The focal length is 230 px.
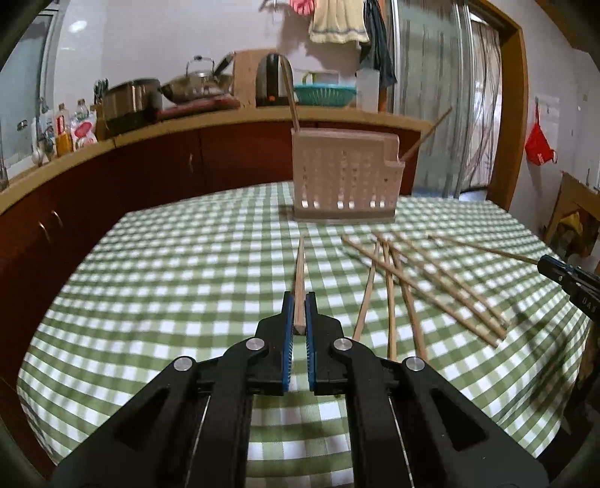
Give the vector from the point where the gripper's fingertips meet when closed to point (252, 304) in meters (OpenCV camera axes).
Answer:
(-0.048, 0.029, 0.099)

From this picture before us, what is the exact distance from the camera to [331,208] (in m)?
0.366

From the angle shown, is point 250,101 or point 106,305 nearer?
point 106,305

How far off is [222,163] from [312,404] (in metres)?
0.697

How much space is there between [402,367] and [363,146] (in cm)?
31.4

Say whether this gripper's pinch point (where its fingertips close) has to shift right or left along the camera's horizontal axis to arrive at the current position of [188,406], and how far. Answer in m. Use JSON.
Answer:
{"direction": "left", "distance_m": 0.031}

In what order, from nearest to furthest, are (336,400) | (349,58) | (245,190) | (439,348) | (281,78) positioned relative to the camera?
(336,400)
(439,348)
(245,190)
(281,78)
(349,58)

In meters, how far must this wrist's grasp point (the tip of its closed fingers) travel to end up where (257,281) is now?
0.139

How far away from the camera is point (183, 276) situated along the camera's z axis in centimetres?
26.4

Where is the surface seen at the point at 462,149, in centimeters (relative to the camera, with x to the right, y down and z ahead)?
(124.7, -70.8, 134.8)

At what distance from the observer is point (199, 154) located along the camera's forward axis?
0.650 metres

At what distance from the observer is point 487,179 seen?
65.89 inches

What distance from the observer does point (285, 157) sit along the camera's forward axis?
686 millimetres

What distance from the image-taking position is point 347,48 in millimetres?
896

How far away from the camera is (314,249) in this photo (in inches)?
12.52

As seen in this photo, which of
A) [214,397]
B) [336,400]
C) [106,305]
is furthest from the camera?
[106,305]

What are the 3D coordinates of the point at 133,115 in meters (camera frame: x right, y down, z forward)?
(-0.657, -0.501, 0.632)

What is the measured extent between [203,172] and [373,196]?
562 mm

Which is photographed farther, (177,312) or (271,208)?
(271,208)

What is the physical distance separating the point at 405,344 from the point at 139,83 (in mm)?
1117

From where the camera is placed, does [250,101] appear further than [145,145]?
Yes

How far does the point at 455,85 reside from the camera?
114.8 cm

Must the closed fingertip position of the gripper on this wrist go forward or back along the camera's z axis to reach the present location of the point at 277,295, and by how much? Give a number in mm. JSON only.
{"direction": "forward", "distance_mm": 113}

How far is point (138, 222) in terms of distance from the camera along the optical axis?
39.3 centimetres

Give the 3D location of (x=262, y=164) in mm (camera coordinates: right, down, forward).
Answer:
(-117, -244, 692)

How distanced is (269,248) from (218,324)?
0.139m

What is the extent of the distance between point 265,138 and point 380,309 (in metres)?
0.603
